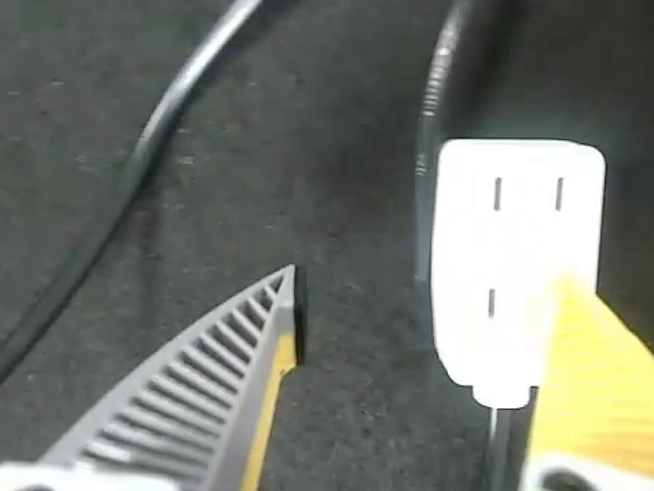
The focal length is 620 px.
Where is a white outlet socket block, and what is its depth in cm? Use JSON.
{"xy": [518, 204], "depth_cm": 11.4}
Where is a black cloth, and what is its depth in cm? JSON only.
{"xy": [646, 57], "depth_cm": 12.9}
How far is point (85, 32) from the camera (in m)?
0.144
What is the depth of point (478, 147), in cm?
11.5
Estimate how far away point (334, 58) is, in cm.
13.7
